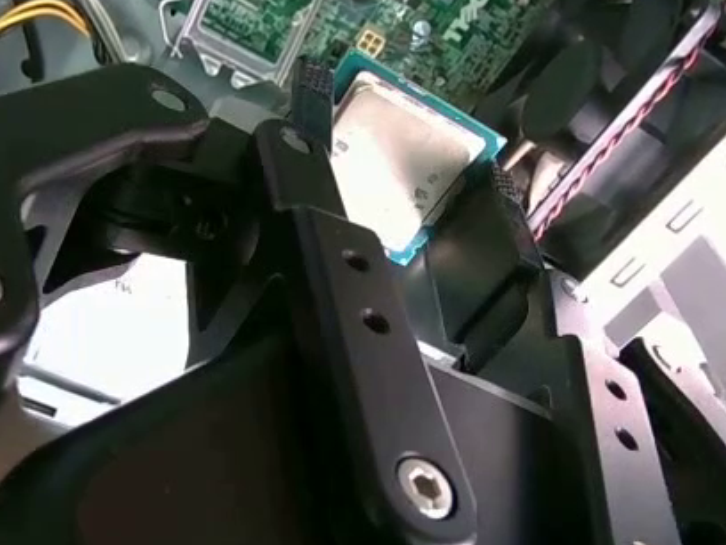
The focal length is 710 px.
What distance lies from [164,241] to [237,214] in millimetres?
12

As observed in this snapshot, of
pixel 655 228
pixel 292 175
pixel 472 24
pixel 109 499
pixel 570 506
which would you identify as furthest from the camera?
pixel 472 24

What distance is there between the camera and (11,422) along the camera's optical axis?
0.226 ft

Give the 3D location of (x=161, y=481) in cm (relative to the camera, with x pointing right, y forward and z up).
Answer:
(-1.8, 6.3, -1.9)

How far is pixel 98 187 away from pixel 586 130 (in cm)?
16.4

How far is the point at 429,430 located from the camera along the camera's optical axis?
0.074m

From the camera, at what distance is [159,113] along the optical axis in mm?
104

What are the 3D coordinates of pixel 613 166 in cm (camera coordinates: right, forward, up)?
(7.0, 20.0, 3.0)

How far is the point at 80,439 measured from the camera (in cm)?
6.4

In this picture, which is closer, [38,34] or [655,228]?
[655,228]

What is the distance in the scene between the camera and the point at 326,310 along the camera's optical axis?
81mm

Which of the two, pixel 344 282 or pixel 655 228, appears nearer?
pixel 344 282

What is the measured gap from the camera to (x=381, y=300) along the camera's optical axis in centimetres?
8.8

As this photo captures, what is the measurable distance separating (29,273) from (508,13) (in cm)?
28.8

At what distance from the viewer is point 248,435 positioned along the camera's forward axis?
0.072 meters

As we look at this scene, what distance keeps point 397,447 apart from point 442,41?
28.2 centimetres

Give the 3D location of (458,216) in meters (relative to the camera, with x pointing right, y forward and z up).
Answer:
(0.021, 0.156, 0.012)

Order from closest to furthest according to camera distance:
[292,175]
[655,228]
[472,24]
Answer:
[292,175]
[655,228]
[472,24]

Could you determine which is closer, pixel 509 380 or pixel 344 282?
pixel 344 282

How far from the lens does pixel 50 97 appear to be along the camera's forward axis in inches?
3.70

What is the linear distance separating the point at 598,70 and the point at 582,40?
18 mm

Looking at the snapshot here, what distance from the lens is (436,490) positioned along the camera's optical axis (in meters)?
0.069

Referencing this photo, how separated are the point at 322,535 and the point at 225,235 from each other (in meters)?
0.060
